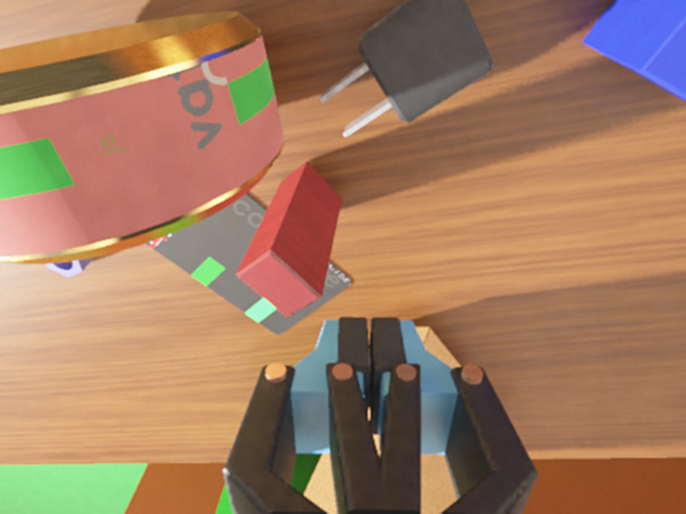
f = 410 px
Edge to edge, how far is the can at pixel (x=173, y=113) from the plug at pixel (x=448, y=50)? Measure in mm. 15
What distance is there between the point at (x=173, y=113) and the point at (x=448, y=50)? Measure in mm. 73
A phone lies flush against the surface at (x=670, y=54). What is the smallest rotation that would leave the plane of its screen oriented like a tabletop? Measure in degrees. 0
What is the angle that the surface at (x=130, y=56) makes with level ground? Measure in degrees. 60
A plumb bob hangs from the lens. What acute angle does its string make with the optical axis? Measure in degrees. 37
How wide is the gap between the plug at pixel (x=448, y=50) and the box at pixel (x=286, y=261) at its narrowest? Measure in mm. 21
